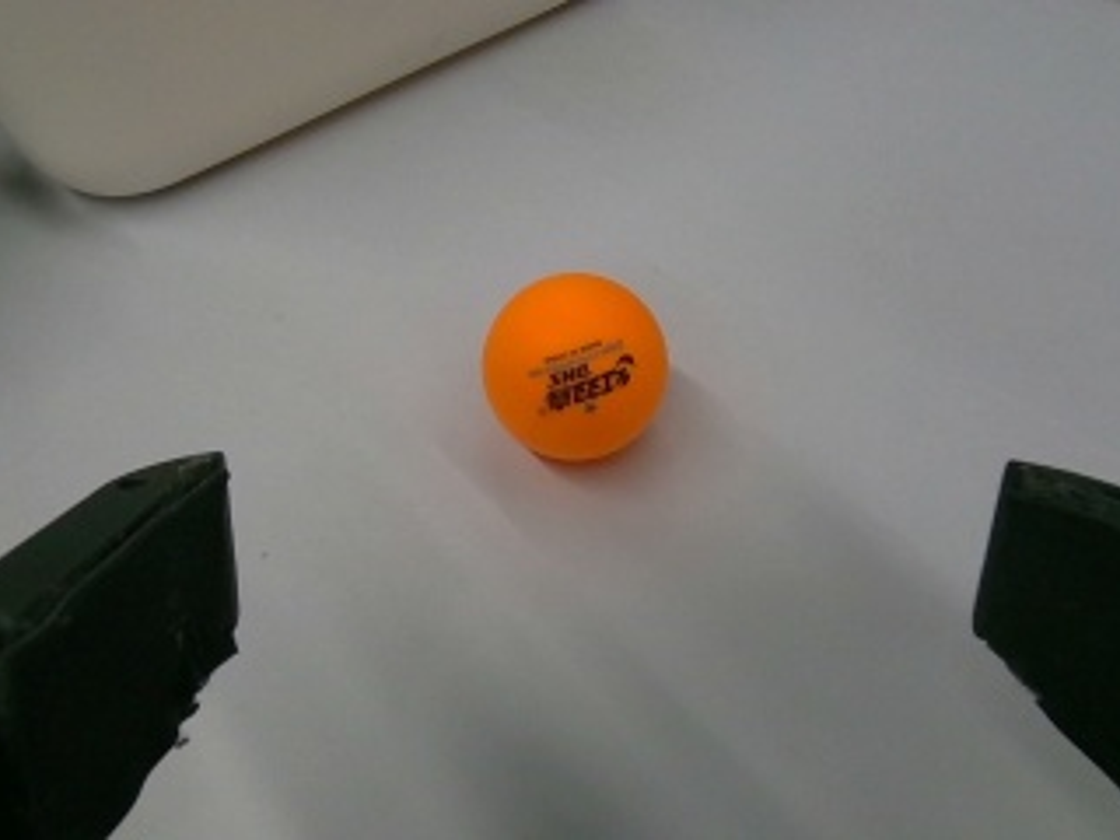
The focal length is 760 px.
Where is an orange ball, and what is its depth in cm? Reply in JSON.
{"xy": [575, 348], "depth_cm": 14.8}
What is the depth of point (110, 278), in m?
0.225
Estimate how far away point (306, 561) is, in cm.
16.4
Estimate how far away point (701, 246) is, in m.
0.218
